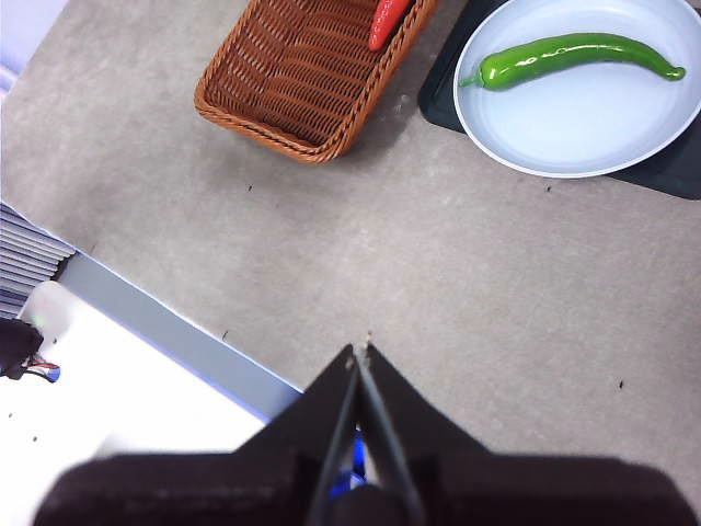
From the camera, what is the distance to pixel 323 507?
0.08 meters

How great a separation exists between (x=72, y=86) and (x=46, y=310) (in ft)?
1.04

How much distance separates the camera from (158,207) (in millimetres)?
562

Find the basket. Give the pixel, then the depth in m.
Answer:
(295, 77), 0.536 m

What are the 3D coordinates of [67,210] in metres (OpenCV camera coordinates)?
(-0.360, -0.062, 0.612)

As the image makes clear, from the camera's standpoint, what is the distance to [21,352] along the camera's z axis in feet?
1.73

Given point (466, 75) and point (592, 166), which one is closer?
point (592, 166)

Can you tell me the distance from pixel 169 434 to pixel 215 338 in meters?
0.10

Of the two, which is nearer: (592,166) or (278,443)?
(278,443)

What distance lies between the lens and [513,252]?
41.4cm

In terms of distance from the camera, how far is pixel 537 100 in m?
0.44

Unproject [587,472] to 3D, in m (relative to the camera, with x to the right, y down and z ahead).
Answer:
(0.026, 0.024, 0.056)

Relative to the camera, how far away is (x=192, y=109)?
590 mm

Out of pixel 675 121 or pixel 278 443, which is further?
pixel 675 121

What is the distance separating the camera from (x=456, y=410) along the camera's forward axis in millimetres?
392

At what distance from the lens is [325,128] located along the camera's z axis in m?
0.50

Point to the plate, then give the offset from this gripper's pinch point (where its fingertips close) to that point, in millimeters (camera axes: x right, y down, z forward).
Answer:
(569, 133), offset (179, -135, 289)

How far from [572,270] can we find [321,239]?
0.23 metres

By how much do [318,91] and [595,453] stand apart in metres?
0.41
